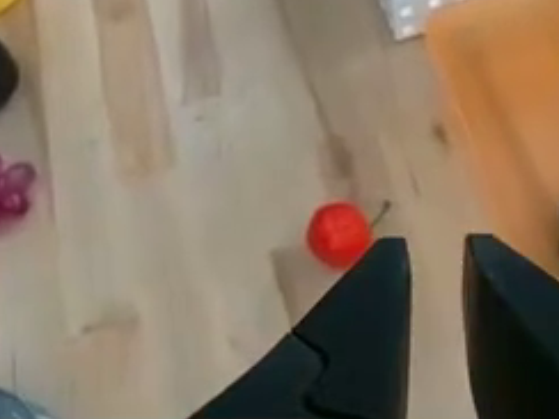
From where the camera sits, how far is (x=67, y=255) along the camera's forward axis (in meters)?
0.502

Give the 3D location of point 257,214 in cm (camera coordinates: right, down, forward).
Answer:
(-1.2, 0.2, 48.6)

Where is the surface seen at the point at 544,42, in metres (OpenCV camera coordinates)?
(0.182, -0.115, 0.487)

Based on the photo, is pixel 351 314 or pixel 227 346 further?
pixel 227 346

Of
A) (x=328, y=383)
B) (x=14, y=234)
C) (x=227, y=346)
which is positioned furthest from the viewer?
(x=14, y=234)

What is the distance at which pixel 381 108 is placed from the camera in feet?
1.640

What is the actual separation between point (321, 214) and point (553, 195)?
145mm

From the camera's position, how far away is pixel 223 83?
53.5cm

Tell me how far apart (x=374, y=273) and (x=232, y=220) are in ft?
1.309

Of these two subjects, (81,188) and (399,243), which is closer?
(399,243)

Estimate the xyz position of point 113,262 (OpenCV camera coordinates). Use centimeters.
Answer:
(-10.3, 3.2, 49.4)

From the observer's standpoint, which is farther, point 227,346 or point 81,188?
point 81,188

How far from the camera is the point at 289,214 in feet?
1.580

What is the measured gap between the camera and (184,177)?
0.510 metres

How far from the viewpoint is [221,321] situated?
1.514ft

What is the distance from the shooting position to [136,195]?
511 mm

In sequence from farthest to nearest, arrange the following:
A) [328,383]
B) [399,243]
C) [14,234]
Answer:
1. [14,234]
2. [399,243]
3. [328,383]

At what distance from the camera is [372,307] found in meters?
0.081

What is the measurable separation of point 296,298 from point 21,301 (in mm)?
175

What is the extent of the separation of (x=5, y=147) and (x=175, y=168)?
5.03 inches

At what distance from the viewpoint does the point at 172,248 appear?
48.9 centimetres

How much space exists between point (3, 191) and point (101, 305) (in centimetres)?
10.0
